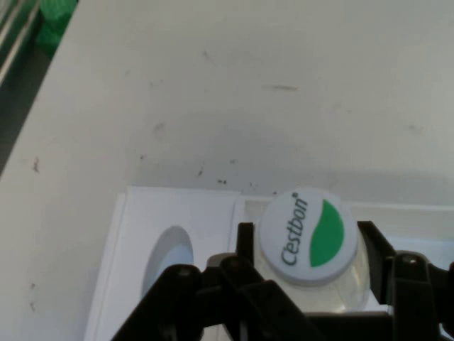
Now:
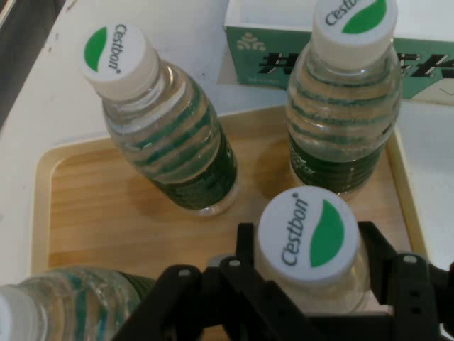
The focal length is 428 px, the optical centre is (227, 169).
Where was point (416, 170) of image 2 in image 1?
out of view
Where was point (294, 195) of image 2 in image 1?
moved
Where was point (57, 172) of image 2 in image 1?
out of view
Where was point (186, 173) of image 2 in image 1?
out of view
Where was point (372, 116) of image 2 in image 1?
out of view
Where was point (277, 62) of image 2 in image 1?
out of view
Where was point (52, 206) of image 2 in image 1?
out of view
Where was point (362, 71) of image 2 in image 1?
out of view
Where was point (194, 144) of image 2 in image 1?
out of view
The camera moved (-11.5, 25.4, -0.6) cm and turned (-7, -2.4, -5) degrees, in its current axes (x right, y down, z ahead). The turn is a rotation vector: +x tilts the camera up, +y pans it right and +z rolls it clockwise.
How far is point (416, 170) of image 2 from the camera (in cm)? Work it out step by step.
Same point in image 1: out of view, so can't triangulate
Depth by eye ≈ 33.5 cm
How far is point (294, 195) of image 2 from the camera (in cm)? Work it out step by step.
Same point in image 1: it moved, so can't triangulate
Depth by eye ≈ 16.4 cm
